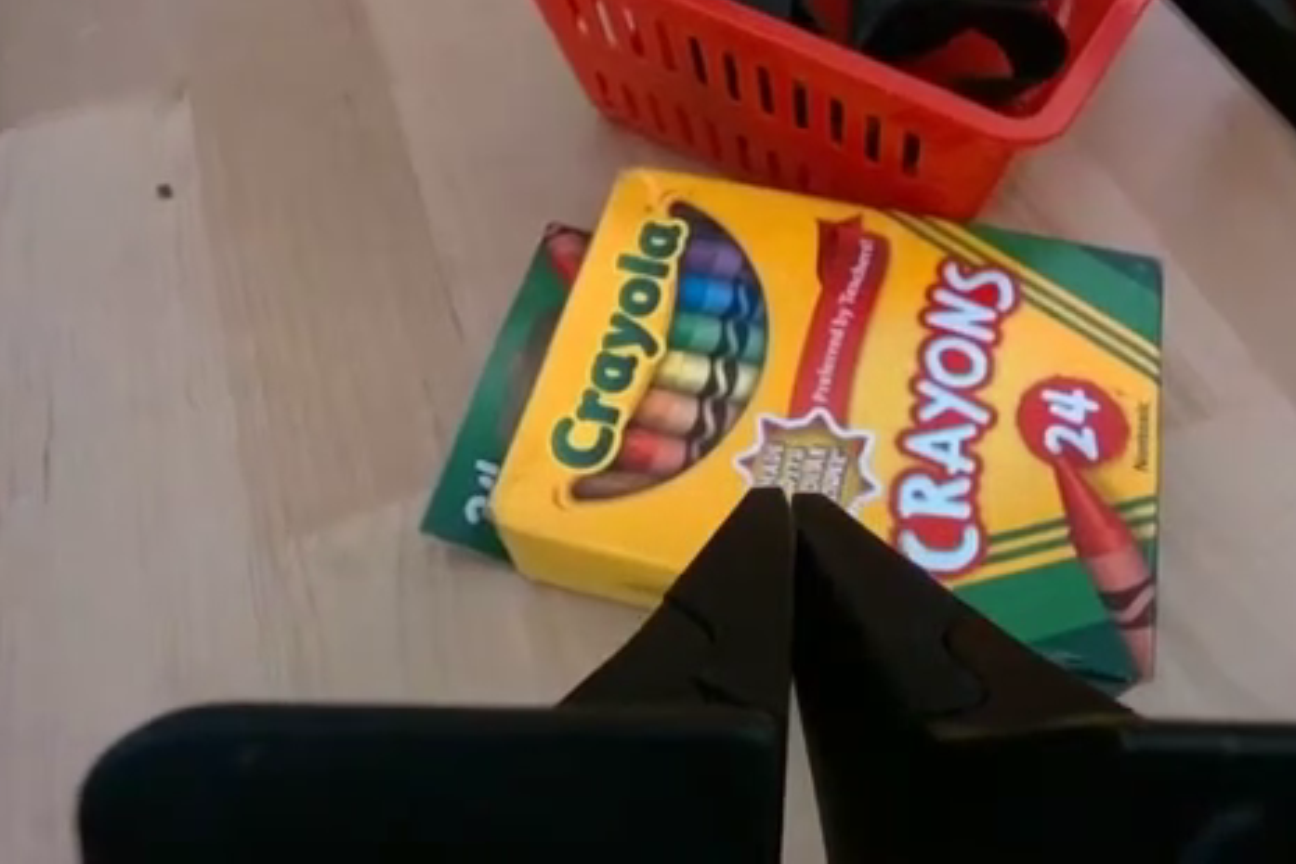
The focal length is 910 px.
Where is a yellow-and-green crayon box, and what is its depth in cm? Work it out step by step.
Location: (893, 360)
Edge pixels: (542, 368), (1154, 474)
Size in pixels = sqrt((1154 - 542)**2 + (474 - 368)**2) = 621 px
Real size ~ 10.1 cm
Depth = focal length * real size / size in pixels = 910 * 10.1 / 621 = 14.8 cm
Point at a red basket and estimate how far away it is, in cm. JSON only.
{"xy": [737, 87], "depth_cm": 17.5}
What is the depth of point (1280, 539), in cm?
16.3
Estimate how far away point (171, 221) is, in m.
0.212
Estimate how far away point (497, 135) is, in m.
0.221
